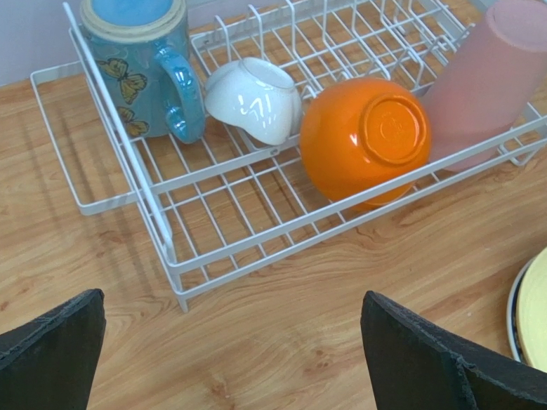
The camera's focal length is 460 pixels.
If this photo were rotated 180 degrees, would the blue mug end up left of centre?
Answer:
no
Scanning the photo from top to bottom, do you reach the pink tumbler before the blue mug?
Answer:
no
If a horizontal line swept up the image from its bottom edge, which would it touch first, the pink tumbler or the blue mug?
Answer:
the pink tumbler
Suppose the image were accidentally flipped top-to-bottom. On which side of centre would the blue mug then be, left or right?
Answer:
left
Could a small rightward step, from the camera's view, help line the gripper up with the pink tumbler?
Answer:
yes
